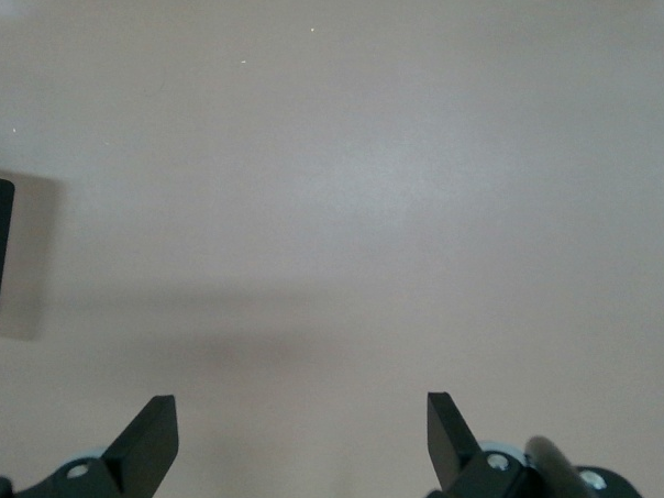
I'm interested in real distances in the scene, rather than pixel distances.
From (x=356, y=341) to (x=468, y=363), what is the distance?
0.18 meters

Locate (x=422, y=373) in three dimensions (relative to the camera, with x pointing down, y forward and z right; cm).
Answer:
(19.4, 66.7, 14.2)

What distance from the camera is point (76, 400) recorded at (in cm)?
65.9

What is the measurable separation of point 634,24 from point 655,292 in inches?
16.32

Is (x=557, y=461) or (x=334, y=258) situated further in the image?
(x=334, y=258)

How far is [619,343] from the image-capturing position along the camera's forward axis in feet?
2.19

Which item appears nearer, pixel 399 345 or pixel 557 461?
pixel 557 461

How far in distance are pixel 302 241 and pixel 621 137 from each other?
518 millimetres

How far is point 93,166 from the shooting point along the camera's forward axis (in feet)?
2.10

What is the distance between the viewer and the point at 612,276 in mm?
663

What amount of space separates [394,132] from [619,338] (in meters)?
0.48

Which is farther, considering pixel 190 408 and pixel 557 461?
pixel 190 408

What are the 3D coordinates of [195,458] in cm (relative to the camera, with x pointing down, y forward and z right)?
(33.1, 66.7, -21.6)

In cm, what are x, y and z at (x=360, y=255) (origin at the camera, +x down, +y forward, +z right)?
(1.0, 65.6, 4.3)

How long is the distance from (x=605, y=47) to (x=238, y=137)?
1.894 feet

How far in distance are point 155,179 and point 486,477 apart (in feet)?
2.12

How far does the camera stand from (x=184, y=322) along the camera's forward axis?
65.7cm

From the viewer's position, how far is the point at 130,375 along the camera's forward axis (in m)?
0.66

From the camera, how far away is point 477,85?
64.4cm

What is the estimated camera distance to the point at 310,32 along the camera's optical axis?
0.64 metres

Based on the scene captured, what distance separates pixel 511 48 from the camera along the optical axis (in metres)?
0.64
